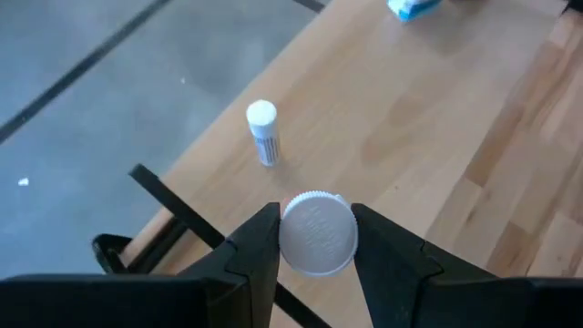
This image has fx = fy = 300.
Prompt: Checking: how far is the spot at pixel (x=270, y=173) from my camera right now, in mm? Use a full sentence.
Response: The depth of the spot at pixel (x=270, y=173) is 244 mm.

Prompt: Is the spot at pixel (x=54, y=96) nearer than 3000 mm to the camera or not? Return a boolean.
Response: true

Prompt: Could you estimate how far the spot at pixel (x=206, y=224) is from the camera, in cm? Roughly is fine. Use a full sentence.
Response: Measured from the camera, the spot at pixel (x=206, y=224) is 20 cm away.

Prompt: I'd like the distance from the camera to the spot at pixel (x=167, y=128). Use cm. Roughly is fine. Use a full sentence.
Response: In camera coordinates, the spot at pixel (x=167, y=128) has a depth of 137 cm.

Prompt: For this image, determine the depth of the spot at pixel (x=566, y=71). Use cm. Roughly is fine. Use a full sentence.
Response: The z-distance from the camera to the spot at pixel (x=566, y=71) is 45 cm.

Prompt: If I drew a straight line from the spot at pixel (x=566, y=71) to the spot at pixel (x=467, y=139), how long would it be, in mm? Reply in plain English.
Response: Straight-line distance, the spot at pixel (x=566, y=71) to the spot at pixel (x=467, y=139): 365 mm.

